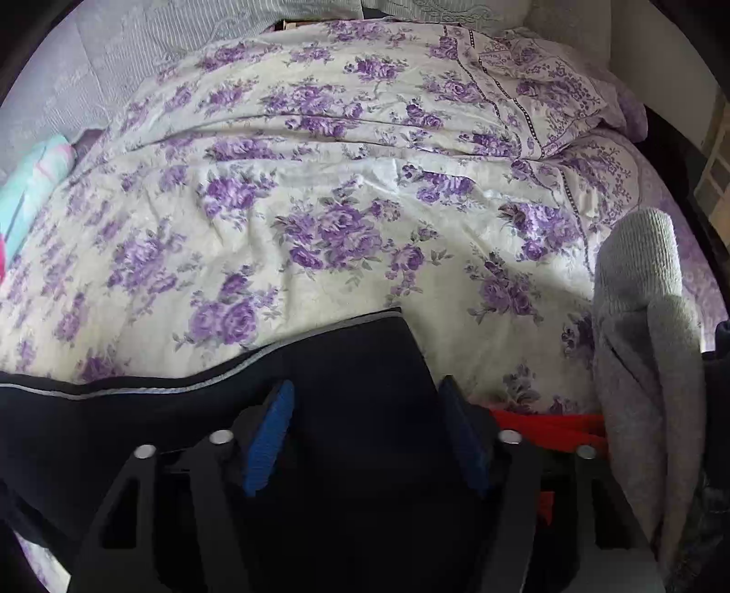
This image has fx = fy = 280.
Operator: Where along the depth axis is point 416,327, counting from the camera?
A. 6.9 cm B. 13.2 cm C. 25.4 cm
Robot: B
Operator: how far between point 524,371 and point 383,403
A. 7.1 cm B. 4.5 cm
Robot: A
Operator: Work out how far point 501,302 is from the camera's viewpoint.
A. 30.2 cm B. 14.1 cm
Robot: B
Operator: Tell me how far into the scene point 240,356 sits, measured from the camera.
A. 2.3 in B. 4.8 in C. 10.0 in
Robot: B
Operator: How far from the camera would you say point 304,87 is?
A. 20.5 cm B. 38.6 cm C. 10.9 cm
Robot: A
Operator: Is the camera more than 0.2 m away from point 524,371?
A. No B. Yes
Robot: A
